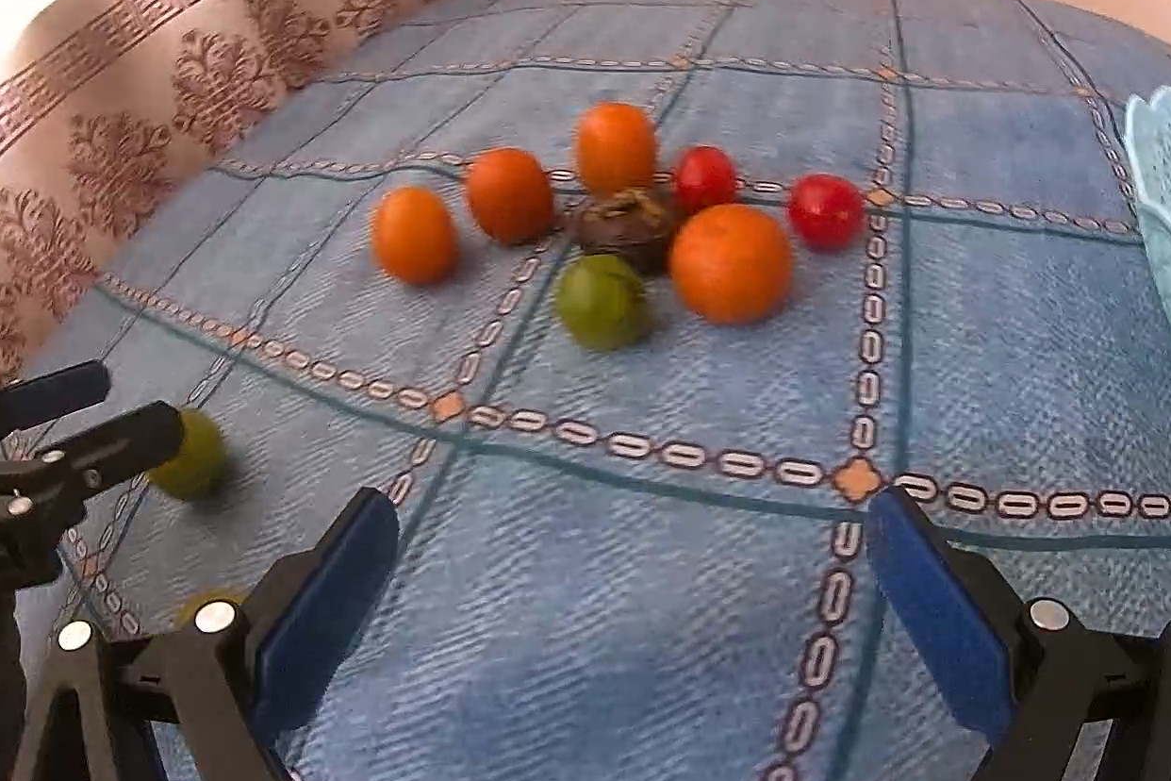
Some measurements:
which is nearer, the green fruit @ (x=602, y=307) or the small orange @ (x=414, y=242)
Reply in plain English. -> It looks like the green fruit is nearer.
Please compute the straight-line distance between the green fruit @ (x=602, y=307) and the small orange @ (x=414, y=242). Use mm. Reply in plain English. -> Roughly 87 millimetres in a straight line.
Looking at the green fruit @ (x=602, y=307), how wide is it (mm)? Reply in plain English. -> 26 millimetres wide.
